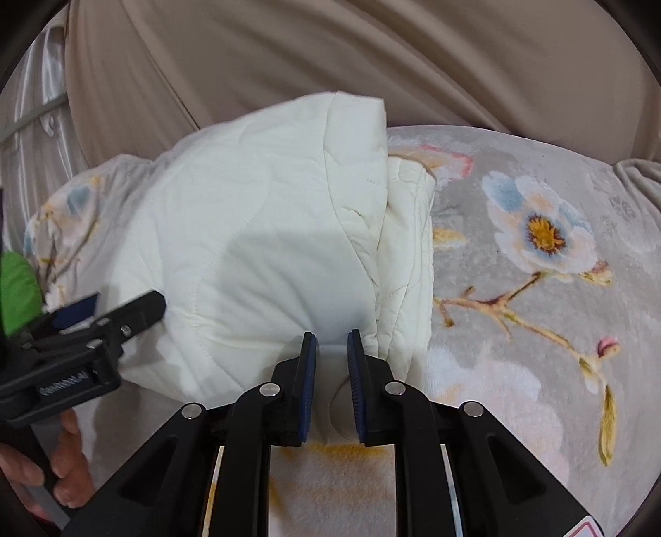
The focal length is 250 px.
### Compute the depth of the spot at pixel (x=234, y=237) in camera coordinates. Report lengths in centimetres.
13.8 cm

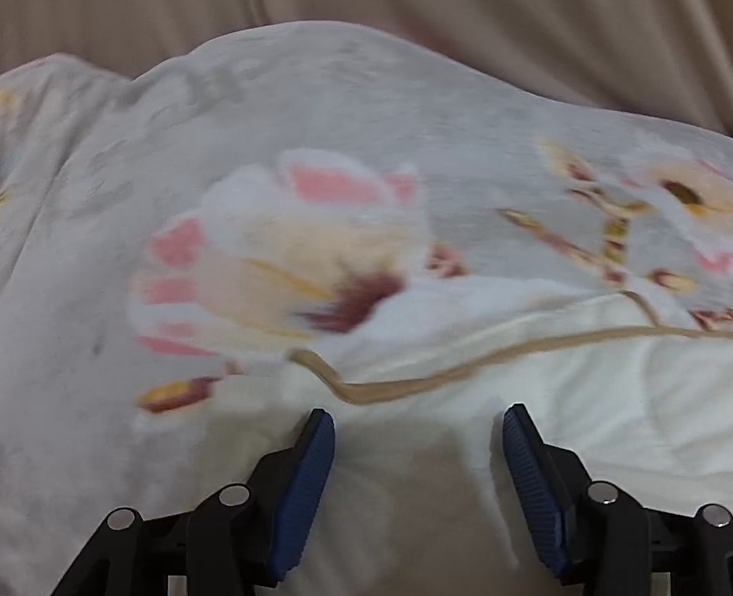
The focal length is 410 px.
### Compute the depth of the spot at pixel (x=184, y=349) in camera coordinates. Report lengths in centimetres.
19.8 cm

